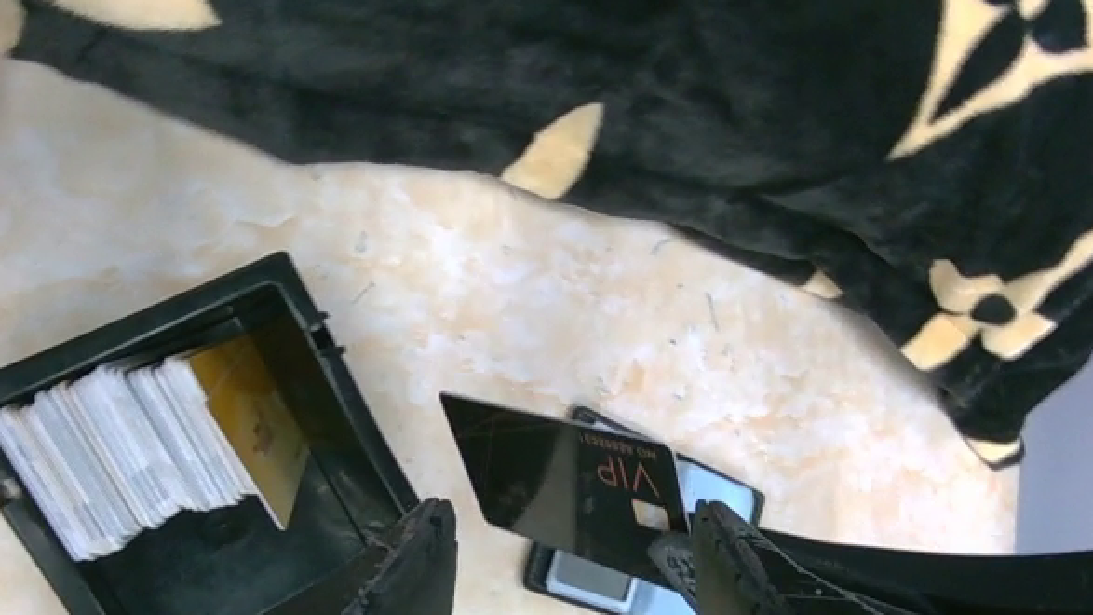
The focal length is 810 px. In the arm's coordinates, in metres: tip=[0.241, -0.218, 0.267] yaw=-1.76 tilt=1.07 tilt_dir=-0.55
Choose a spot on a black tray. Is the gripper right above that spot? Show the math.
Black tray: at (211, 567)
Where the gripper would land: (301, 506)
Gap right in the image ≈ -0.022 m
Gap up in the image ≈ -0.027 m
Image right, in the arm's axes = (cos(yaw), sin(yaw)) = (cos(-1.76), sin(-1.76)) = (-0.188, -0.982)
Image up, in the arm's axes = (-sin(yaw), cos(yaw)) = (0.982, -0.188)
Move = gap right × image right + gap up × image up = -0.022 × (-0.188, -0.982) + (-0.027) × (0.982, -0.188) = (-0.022, 0.027) m
Goal = tip + move = (0.241, -0.218) + (-0.022, 0.027) = (0.219, -0.191) m
Distance to move = √((-0.022)² + 0.027²) = 0.035 m
Lined up (within 0.02 m)? 0.035 ≥ 0.02, so no
